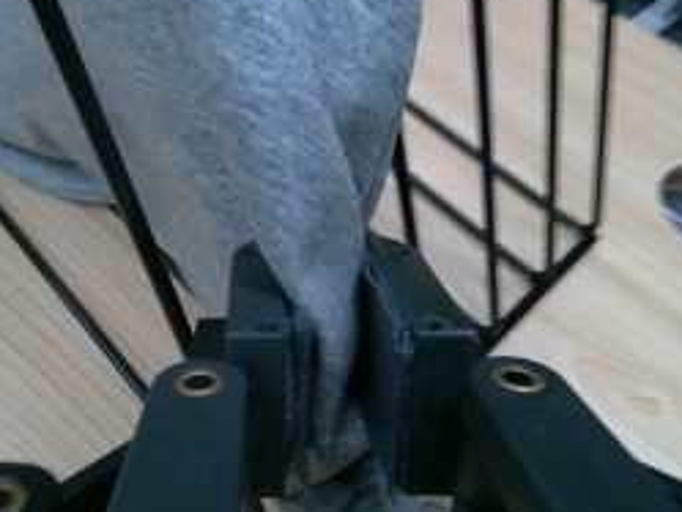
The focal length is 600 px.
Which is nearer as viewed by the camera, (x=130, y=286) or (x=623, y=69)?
(x=130, y=286)

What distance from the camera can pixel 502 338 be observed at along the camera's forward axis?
0.204m

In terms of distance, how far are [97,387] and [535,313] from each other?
0.478 ft

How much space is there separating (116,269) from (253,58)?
13.8 centimetres

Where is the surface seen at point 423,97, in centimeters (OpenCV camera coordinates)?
(3.5, -7.0, 26.5)

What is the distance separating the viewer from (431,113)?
10.22 inches

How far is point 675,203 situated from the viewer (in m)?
0.263

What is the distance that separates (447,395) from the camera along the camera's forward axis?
7.7cm

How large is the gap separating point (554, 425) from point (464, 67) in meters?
0.242

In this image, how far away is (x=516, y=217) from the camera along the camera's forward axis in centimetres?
23.4

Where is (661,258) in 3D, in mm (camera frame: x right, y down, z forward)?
(118, 1, 235)

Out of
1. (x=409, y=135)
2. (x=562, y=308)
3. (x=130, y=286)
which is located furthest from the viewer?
(x=409, y=135)

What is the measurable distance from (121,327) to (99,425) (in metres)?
0.031

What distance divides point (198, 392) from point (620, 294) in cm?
19.4

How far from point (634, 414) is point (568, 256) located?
5.7 cm

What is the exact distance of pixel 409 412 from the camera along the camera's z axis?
0.077 meters

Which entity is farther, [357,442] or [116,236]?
[116,236]

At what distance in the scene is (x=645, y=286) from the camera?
0.744ft

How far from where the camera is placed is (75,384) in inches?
6.71

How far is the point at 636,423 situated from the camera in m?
0.197

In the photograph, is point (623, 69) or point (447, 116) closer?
point (447, 116)

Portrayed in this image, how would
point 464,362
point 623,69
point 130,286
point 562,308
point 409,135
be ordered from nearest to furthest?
point 464,362 < point 130,286 < point 562,308 < point 409,135 < point 623,69

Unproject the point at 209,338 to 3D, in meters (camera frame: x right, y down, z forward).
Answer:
(-0.019, 0.012, 0.084)
